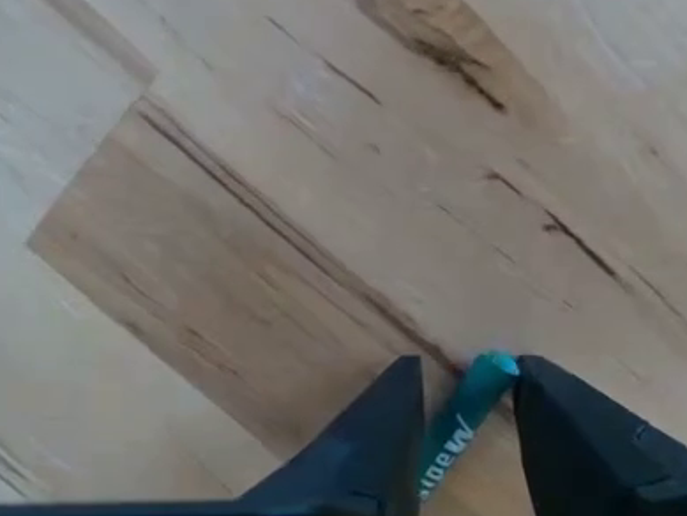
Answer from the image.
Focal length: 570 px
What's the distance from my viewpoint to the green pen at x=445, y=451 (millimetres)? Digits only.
104
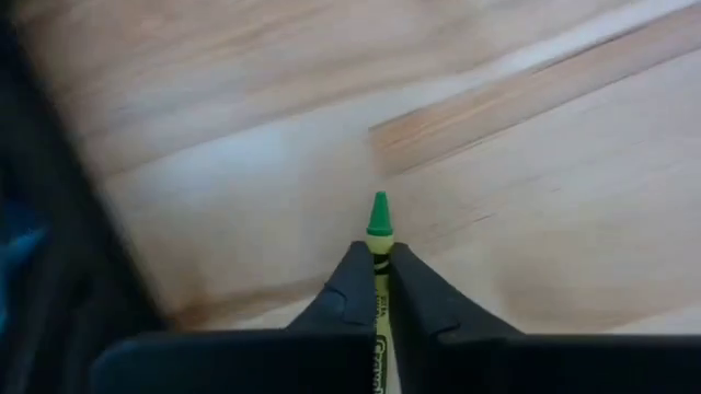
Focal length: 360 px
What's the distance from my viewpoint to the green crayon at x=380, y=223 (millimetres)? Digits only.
100
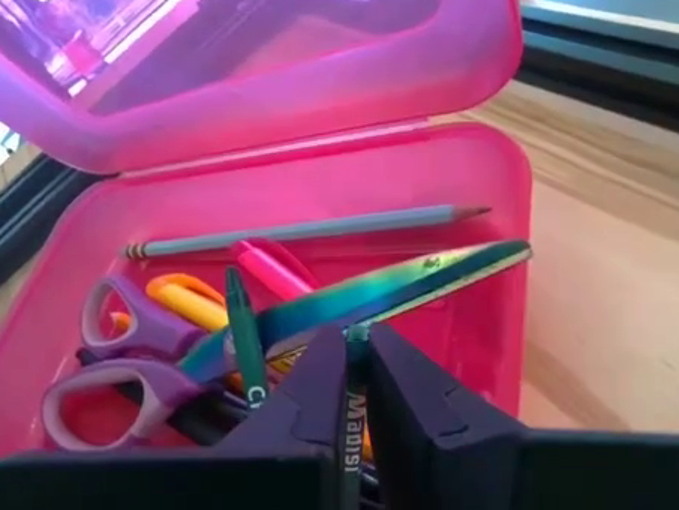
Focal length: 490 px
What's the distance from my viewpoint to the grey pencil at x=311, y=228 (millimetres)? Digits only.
195
